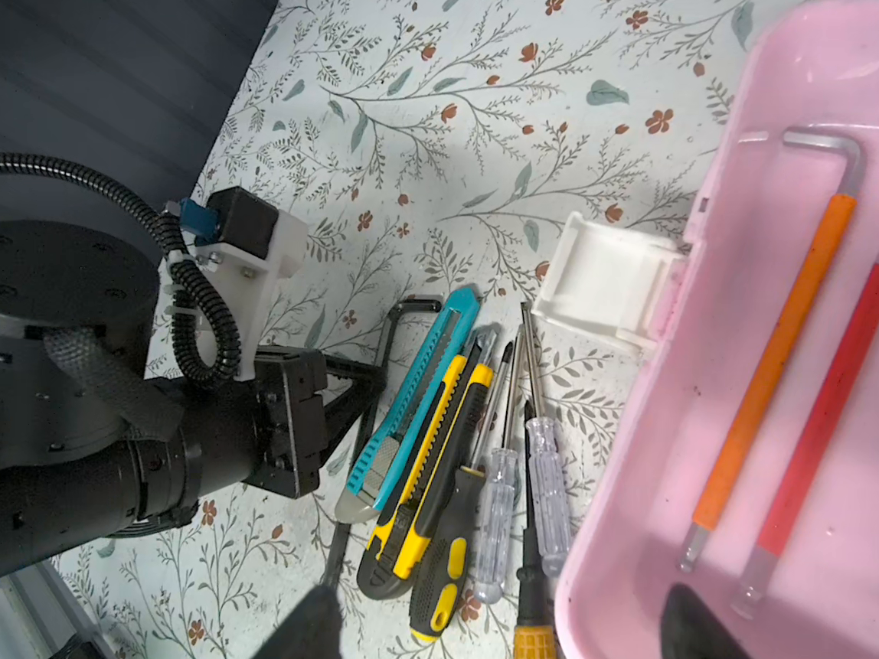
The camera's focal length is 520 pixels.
Suppose you tipped the photo onto its side so its top edge faced right. Which of the yellow utility knives seen at (429,461) or the screwdrivers seen at (536,656) would sit nearer the left edge?
Answer:
The screwdrivers.
If a laser pointer's dot moved from the red-sleeved hex key seen at (827,398) to the yellow utility knives seen at (429,461) on a screen displaying this picture, would it travel left or right?
Answer:
Left.
If the camera image were mistakenly flipped horizontally, would the yellow utility knives seen at (429,461) appear to the right or left of the gripper?
Answer:
Right.
If the arm must grab whichever item is horizontally nearer the left edge of the image, which does it take, the red-sleeved hex key seen at (827,398) or the screwdrivers seen at (536,656)?
Answer:
The screwdrivers.
In a mirrored copy of this image, which would be further right, the screwdrivers seen at (536,656) or the orange-sleeved hex key seen at (779,350)?
Answer:
The screwdrivers.
In pixel coordinates where y counts downward from the top row, which of the yellow utility knives seen at (429,461) or the screwdrivers seen at (536,656) has the smaller y value?
Answer:
The yellow utility knives.
